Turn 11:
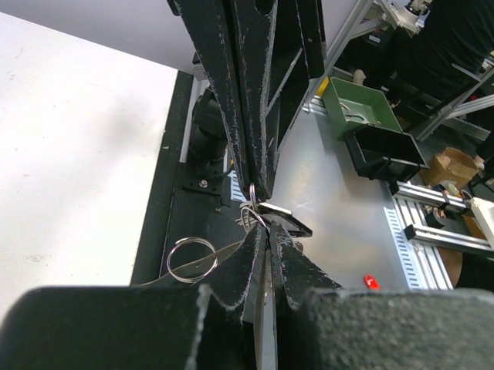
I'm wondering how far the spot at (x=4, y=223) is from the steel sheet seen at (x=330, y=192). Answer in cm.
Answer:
54.9 centimeters.
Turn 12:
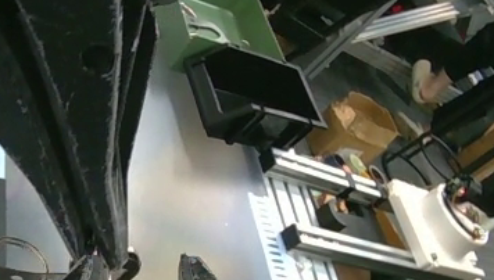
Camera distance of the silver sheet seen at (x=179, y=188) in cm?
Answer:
71.1 centimeters.
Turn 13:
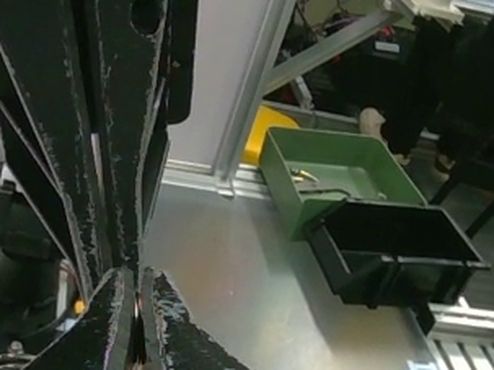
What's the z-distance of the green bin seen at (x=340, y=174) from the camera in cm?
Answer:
108.5 centimeters.
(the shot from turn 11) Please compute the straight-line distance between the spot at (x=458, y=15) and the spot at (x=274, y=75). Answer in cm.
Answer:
170.5 centimeters.
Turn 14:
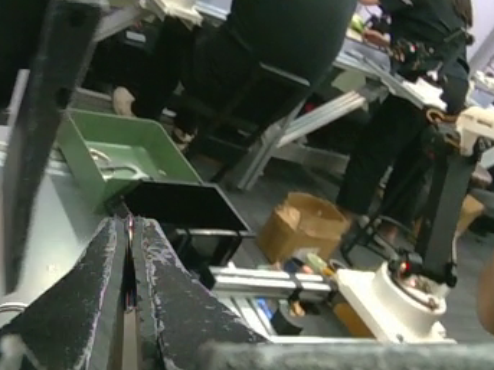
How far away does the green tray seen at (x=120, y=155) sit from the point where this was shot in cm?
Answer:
104.7 centimeters.
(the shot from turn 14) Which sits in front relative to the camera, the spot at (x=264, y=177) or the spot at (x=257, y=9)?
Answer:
The spot at (x=257, y=9).
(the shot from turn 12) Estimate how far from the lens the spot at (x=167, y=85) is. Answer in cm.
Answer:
81.8 centimeters.
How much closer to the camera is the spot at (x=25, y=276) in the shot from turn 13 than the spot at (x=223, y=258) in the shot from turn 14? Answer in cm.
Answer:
26.4 centimeters.
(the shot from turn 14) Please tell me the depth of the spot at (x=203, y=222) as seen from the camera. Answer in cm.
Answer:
94.7 centimeters.
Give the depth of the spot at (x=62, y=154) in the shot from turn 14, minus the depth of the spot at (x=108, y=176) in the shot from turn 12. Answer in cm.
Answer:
80.1 centimeters.
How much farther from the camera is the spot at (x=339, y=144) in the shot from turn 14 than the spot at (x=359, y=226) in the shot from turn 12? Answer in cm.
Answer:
275.9 centimeters.
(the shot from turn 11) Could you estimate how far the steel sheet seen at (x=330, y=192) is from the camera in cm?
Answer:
70.3 centimeters.
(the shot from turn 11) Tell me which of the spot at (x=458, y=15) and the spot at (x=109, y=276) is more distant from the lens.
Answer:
The spot at (x=458, y=15).
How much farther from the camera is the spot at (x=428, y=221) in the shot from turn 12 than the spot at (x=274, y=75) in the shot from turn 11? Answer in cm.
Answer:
81.0 centimeters.
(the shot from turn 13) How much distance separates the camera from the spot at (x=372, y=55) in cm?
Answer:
248.0 centimeters.
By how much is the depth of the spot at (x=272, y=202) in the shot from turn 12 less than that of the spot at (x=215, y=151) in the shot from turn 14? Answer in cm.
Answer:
133.8 centimeters.
